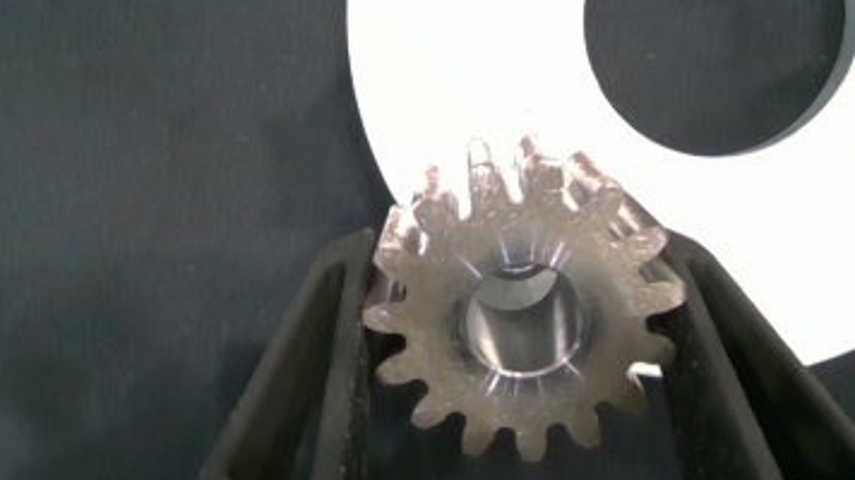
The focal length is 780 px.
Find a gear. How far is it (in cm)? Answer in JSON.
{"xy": [517, 291], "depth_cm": 10.7}
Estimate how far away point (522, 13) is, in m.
0.142
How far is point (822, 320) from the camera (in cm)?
15.0
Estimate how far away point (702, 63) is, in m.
0.146
